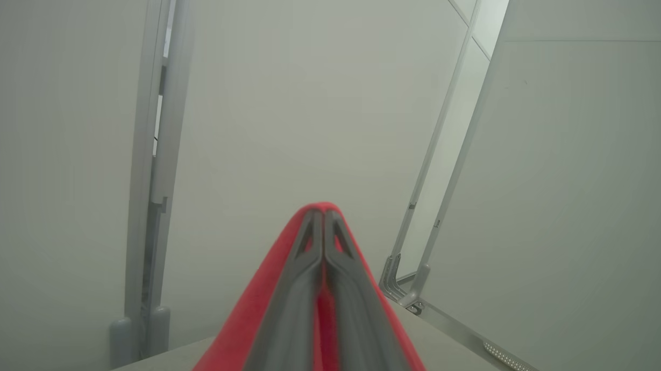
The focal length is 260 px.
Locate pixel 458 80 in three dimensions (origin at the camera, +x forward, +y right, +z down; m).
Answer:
(1.069, 0.521, -0.430)

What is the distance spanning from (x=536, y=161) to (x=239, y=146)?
3.021 feet

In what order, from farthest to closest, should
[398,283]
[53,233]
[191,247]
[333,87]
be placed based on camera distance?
[398,283]
[333,87]
[191,247]
[53,233]

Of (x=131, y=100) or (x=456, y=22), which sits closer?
(x=131, y=100)

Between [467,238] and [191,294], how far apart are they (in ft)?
3.031

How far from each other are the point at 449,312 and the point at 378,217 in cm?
46.2

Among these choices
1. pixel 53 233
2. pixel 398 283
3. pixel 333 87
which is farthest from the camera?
pixel 398 283

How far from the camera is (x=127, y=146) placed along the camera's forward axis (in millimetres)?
423

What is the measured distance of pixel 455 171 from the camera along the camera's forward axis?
3.438 ft

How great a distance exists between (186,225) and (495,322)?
3.372 feet

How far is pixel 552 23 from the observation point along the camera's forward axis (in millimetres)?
832

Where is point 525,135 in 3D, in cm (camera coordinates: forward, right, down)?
(88.4, 65.8, -17.1)

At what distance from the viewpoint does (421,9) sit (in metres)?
0.812

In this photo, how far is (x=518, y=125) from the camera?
90.0 centimetres

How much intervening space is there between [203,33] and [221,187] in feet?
0.967

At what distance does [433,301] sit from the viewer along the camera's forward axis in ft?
3.507

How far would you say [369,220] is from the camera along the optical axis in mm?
975

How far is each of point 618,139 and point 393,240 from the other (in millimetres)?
785

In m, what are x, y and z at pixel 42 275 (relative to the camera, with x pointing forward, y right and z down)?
(0.387, -0.452, 0.143)

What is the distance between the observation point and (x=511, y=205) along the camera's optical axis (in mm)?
907

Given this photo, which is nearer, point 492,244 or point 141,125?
point 141,125

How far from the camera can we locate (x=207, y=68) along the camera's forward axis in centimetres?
47.1

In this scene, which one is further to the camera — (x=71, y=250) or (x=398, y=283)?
(x=398, y=283)
